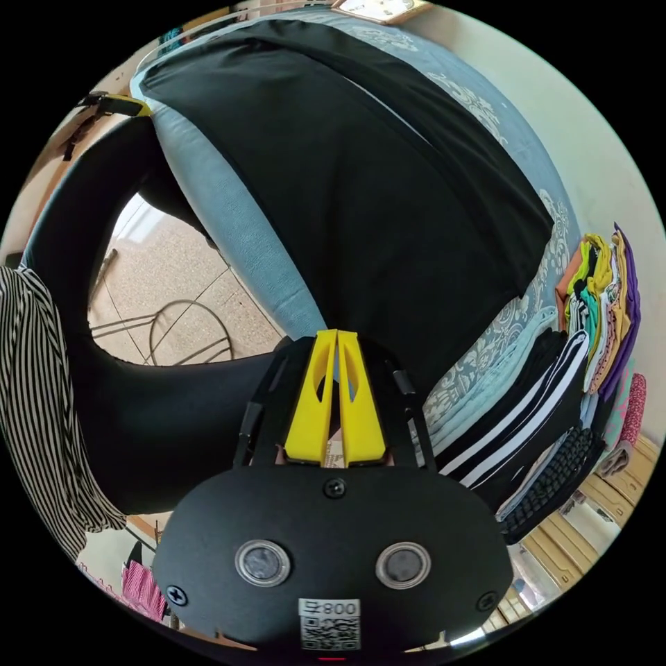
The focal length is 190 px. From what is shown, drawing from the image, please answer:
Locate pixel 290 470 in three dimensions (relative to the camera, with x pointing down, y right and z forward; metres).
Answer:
(0.038, -0.013, 0.048)

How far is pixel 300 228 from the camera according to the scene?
8.73 inches

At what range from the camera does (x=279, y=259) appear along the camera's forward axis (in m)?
0.225

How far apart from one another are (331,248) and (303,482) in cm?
24.1

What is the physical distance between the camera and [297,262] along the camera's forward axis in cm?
22.8

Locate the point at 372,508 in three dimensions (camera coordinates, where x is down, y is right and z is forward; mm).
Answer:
(45, 10, 40)

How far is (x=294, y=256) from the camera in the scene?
0.227 m

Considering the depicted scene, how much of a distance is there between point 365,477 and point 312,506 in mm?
17

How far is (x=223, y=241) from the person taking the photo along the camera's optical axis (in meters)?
0.226

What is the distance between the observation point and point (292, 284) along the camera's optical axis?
0.225m

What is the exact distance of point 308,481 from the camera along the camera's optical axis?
0.151 feet

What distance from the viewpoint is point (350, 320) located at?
0.898 feet

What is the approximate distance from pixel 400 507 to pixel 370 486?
1.1 cm

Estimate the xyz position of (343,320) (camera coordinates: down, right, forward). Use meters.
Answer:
(-0.026, 0.010, 0.276)

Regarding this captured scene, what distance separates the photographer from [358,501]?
0.041 metres
